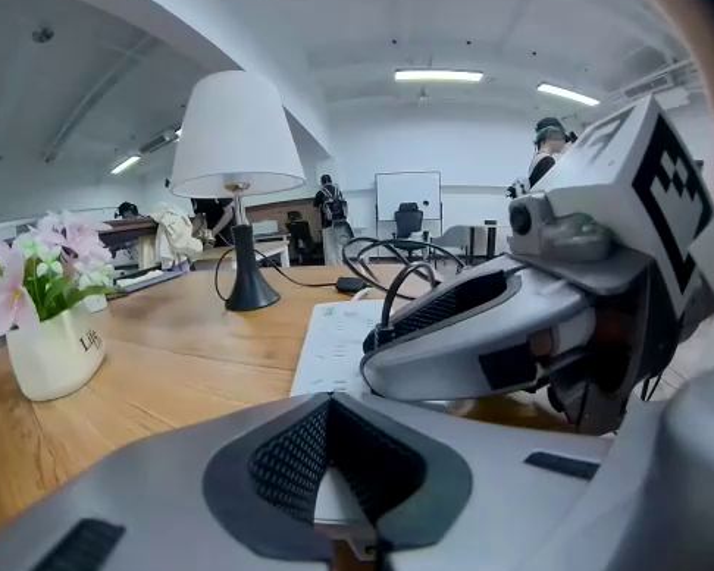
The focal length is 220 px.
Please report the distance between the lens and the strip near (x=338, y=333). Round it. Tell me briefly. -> 20 cm.
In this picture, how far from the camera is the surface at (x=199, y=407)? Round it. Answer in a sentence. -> The camera is 13 cm from the surface at (x=199, y=407).
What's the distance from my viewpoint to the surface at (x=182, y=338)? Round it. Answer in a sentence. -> The camera is 23 cm from the surface at (x=182, y=338).
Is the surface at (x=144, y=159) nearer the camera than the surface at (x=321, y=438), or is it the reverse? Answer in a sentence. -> The surface at (x=321, y=438) is in front.
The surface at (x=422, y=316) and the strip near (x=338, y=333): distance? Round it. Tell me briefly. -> Estimated: 9 cm.
